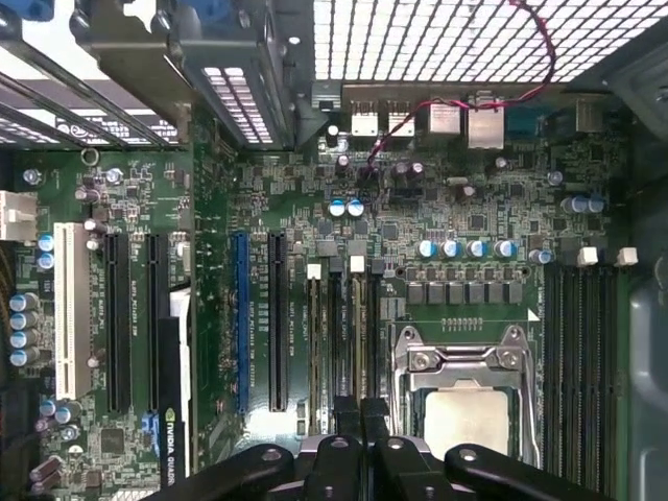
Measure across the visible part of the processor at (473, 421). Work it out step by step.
True size: about 4.3 cm
Edges: (424, 424), (509, 420)
Size in the image = sqrt((509 - 424)^2 + (424 - 420)^2) = 85 px
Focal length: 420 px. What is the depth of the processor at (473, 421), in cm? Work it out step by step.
Depth = focal length * true size / size in the image = 420 * 4.3 / 85 = 21.2 cm
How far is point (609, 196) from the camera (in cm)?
21.8
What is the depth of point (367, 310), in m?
0.213
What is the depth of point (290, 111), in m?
0.182
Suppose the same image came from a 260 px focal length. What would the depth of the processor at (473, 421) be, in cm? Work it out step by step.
Depth = focal length * true size / size in the image = 260 * 4.3 / 85 = 13.2 cm
